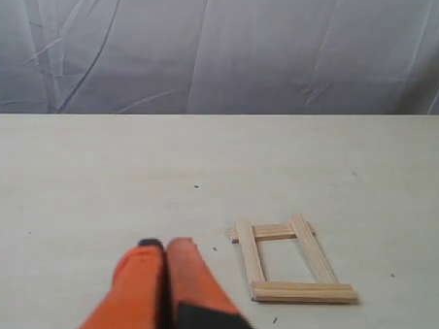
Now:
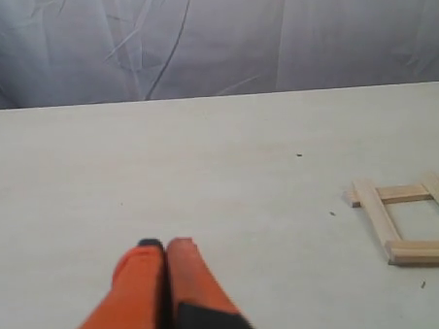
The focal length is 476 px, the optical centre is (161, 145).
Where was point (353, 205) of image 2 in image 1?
[232, 241]
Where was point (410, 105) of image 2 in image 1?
[295, 139]
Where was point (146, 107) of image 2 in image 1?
[63, 122]
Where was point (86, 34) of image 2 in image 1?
[8, 37]
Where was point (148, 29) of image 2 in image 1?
[70, 39]
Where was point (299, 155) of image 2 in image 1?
[196, 187]
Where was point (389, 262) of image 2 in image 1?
[252, 299]
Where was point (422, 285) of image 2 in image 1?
[274, 321]
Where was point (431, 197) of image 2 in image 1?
[295, 236]
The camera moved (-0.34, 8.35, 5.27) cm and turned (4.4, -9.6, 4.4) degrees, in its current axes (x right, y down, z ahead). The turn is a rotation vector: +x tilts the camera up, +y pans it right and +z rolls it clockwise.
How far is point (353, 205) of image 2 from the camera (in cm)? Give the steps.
Match in image 1: (232, 241)
Lens distortion: small
With the camera's turn undone = (232, 241) rotated by (-4.4, 9.6, -4.4) degrees = (328, 275)
Parallax in y = 275 − 205 = 70 px
Pixels from centre = 275 − 145 = 130 px
Depth = (focal length × move down − pixels from centre × move ahead) ÷ parallax = (476 × 8.35 − 130 × 5.27) ÷ 70 = (3974.6 − 685.1) ÷ 70 = 3289.5 ÷ 70 = 47.0 cm
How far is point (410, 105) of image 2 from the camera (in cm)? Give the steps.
Match in image 1: (295, 139)
Lens distortion: small
With the camera's turn undone = (295, 139) rotated by (-4.4, 9.6, -4.4) degrees = (387, 162)
Parallax in y = 162 − 105 = 57 px
Pixels from centre = 162 − 145 = 17 px
Depth = (focal length × move down − pixels from centre × move ahead) ÷ parallax = (476 × 8.35 − 17 × 5.27) ÷ 57 = (3974.6 − 89.59) ÷ 57 = 3885.01 ÷ 57 = 68.2 cm
